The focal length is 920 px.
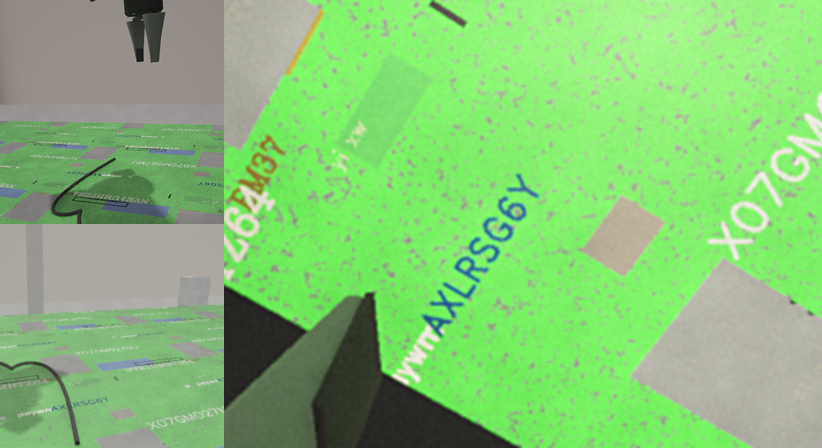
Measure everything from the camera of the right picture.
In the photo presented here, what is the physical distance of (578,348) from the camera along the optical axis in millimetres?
366

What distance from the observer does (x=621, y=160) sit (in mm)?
331

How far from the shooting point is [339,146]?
34.1cm

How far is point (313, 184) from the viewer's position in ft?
1.143

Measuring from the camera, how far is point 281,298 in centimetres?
37.0

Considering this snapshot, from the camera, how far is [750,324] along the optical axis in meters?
0.354

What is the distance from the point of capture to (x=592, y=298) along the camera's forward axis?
35.6 cm

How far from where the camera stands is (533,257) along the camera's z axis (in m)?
0.352

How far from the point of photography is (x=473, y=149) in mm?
335
